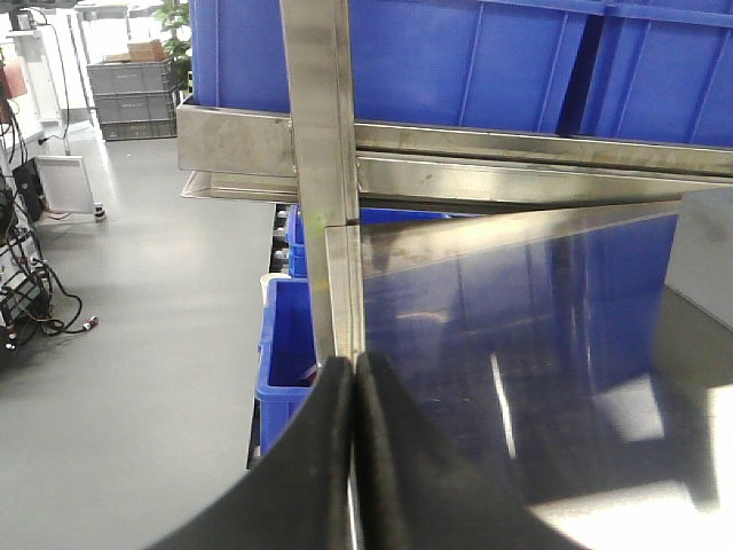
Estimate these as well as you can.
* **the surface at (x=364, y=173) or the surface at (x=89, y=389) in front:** the surface at (x=364, y=173)
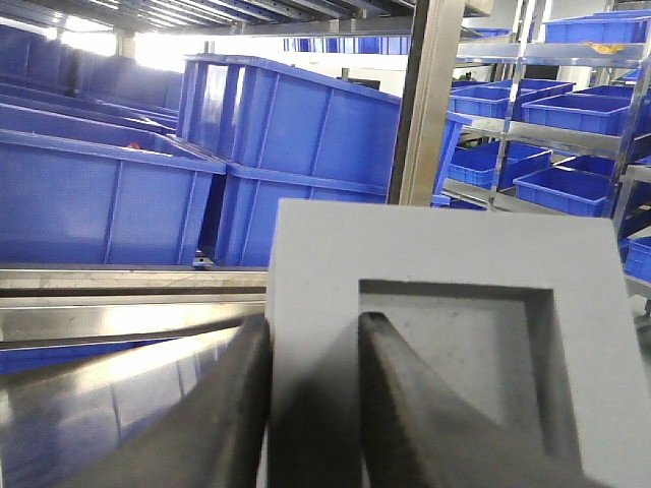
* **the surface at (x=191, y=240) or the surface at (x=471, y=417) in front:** the surface at (x=471, y=417)
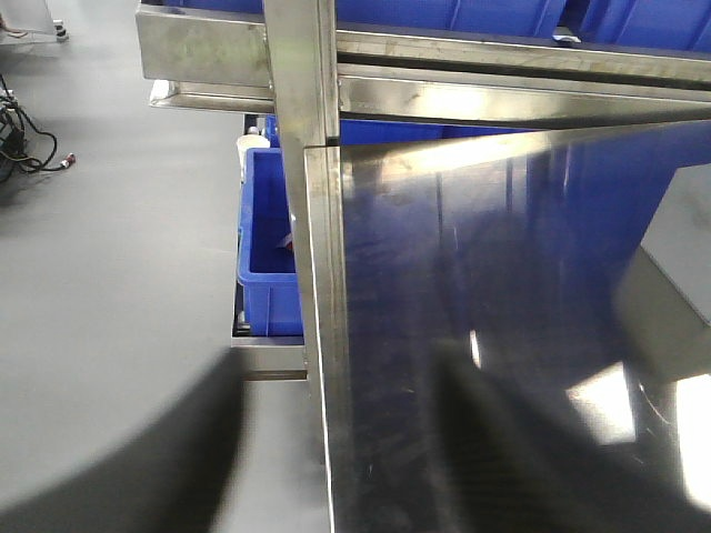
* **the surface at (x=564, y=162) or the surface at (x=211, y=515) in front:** the surface at (x=211, y=515)
